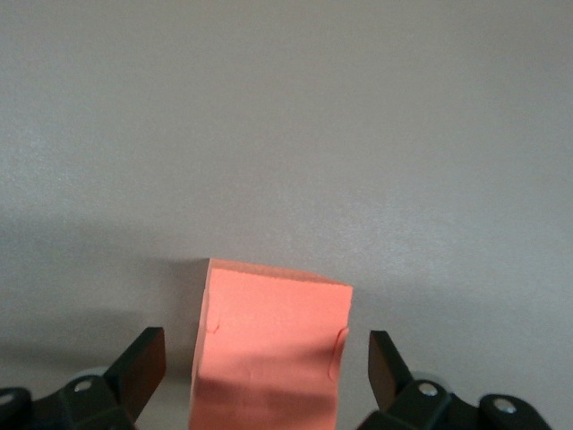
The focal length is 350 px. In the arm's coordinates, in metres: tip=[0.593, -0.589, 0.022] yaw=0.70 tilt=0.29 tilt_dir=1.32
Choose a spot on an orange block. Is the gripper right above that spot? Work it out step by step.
Orange block: pixel (273, 326)
Spot straight below the gripper: (267, 350)
Gap right in the picture ≈ -0.003 m
Gap up in the picture ≈ 0.018 m
Picture right, in the arm's axes = (cos(yaw), sin(yaw)) = (cos(0.70), sin(0.70)) = (0.765, 0.644)
Picture up, in the arm's axes = (-sin(yaw), cos(yaw)) = (-0.644, 0.765)
Move = gap right × picture right + gap up × picture up = -0.003 × (0.765, 0.644) + 0.018 × (-0.644, 0.765) = (-0.014, 0.012) m
Target = tip + move = (0.593, -0.589) + (-0.014, 0.012) = (0.579, -0.577) m
Length of the move = √((-0.014)² + 0.012²) = 0.018 m
Lined up (within 0.02 m)? 0.018 < 0.02, so yes
